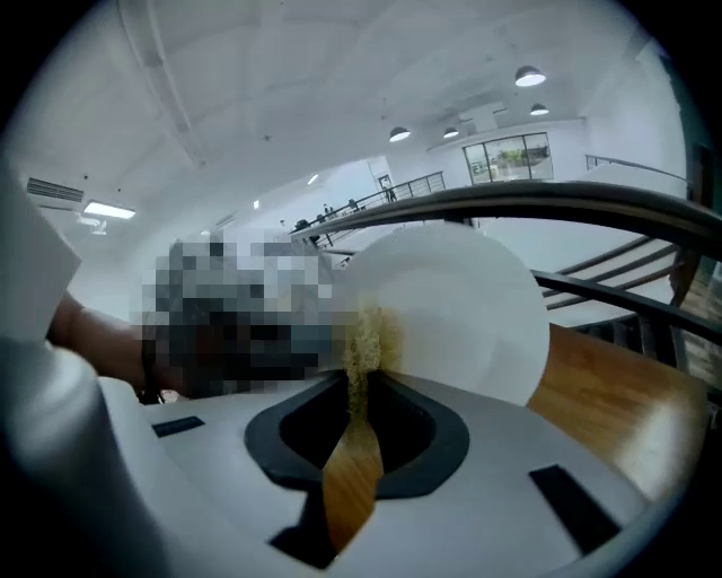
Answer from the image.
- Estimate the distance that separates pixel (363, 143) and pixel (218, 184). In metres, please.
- approx. 3.97 meters
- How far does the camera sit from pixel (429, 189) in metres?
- approx. 5.84 meters
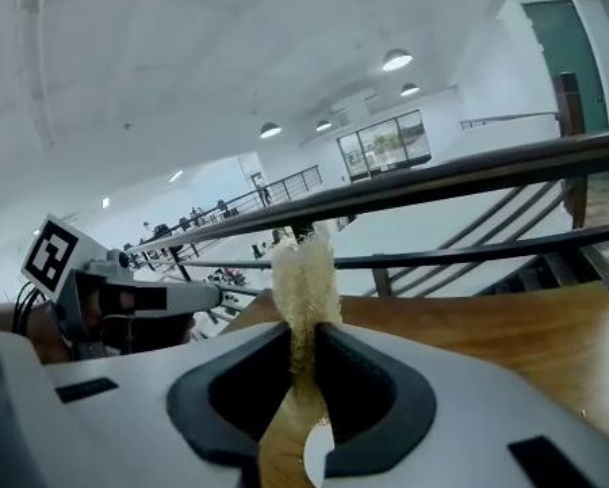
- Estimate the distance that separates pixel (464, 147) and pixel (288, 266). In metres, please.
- approx. 1.99 meters
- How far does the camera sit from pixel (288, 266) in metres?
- approx. 0.11 meters
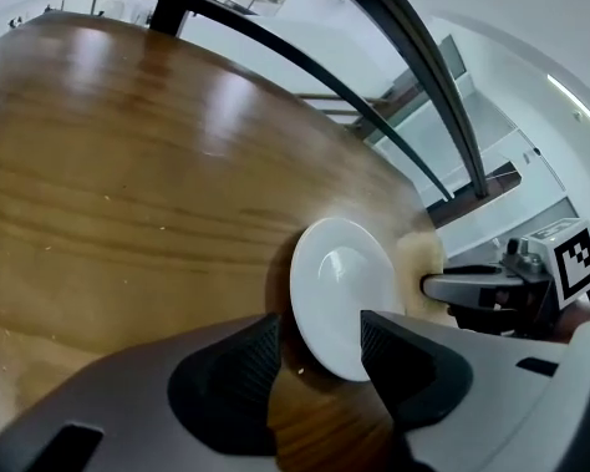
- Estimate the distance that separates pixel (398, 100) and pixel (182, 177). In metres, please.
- approx. 2.40 meters
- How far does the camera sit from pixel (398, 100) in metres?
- approx. 1.59 meters
